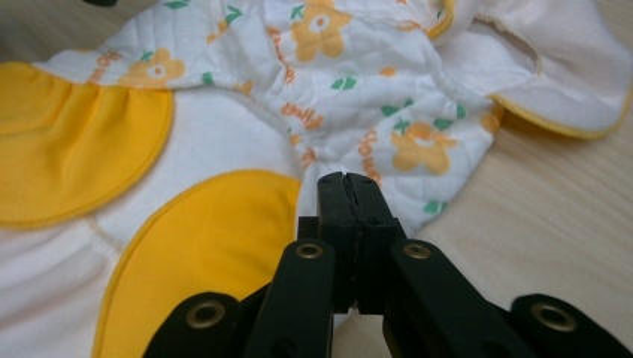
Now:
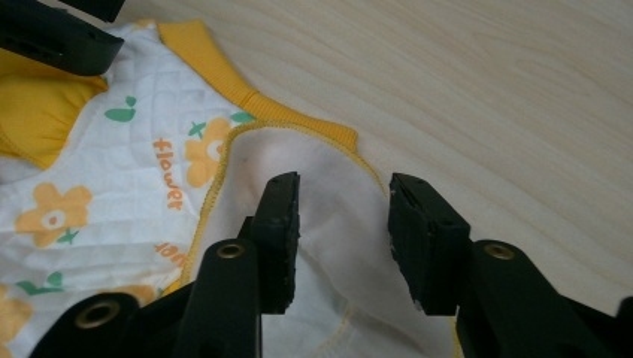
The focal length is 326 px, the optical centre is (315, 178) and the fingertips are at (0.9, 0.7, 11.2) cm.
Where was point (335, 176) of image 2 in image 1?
[500, 8]
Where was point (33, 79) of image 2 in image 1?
out of view
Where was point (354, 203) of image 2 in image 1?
[517, 32]
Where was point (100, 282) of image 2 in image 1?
[290, 96]
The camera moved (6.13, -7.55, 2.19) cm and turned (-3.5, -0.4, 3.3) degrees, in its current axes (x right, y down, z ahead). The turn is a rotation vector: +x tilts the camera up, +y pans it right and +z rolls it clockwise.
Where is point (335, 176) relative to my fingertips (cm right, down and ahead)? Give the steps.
In image 1: (500, 8)
Lens distortion: small
With the camera's turn undone = (500, 8) rotated by (3.5, 0.4, -3.3) degrees = (499, -30)
Disparity in y = -30 - 176 = -206 px
Pixels from centre = -30 - 178 = -208 px
Depth = (focal length · move down - pixels from centre · move ahead) / disparity = (326 · (-7.55) - (-208) · 2.19) / (-206) = (-2461.3 - (-455.52)) / (-206) = -2005.78 / (-206) = 9.7 cm
Right of the camera = (x - centre x) · depth / focal length = (335 - 315) · 9.7 / 326 = 0.6 cm
Down from the camera = (y - centre y) · depth / focal length = (176 - 178) · 9.7 / 326 = -0.1 cm
From the fingertips = (right, down, depth) - fingertips = (0.6, -0.1, 9.7) - (0.9, 0.7, 11.2) = (-0.3, -0.8, -1.5) cm
Between the fingers? maybe
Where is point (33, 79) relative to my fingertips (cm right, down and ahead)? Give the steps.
In image 1: out of view, so can't triangulate
Depth by eye ≈ 14.5 cm
Right of the camera ≈ -12.7 cm
Down from the camera ≈ -4.5 cm
From the fingertips = (right, down, depth) - fingertips = (-12.7, -4.5, 14.5) - (0.9, 0.7, 11.2) = (-13.6, -5.2, 3.3) cm
Between the fingers? no
